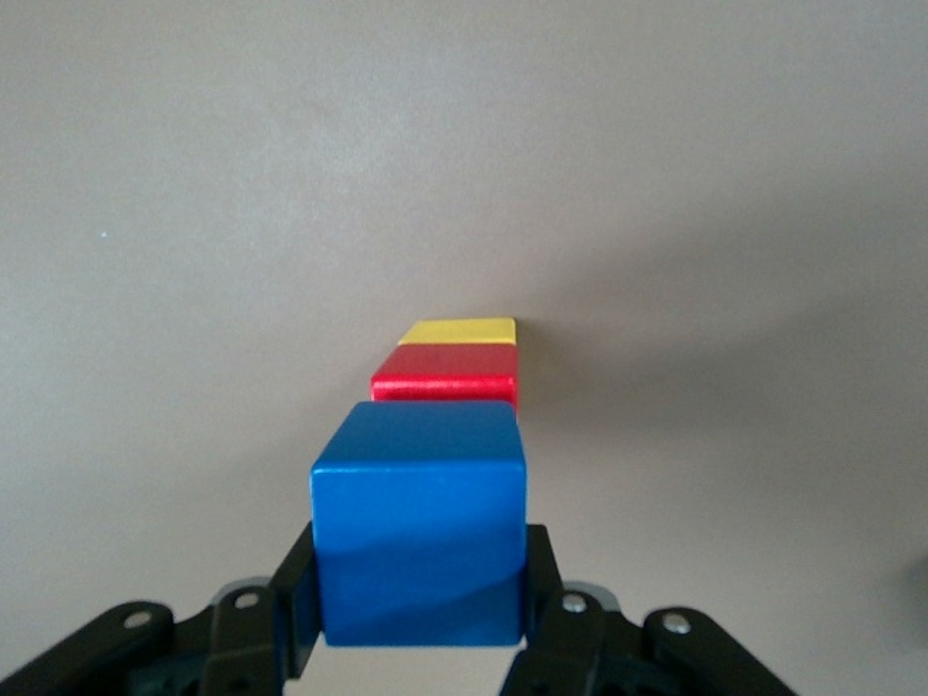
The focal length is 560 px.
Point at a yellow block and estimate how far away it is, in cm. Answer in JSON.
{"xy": [498, 329], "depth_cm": 25.5}
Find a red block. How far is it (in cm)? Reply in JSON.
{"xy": [421, 370], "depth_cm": 19.6}
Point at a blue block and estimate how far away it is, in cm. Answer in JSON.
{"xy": [416, 485], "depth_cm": 13.0}
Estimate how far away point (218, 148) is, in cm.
26.9
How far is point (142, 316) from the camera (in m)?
0.29
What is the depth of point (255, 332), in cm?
28.9
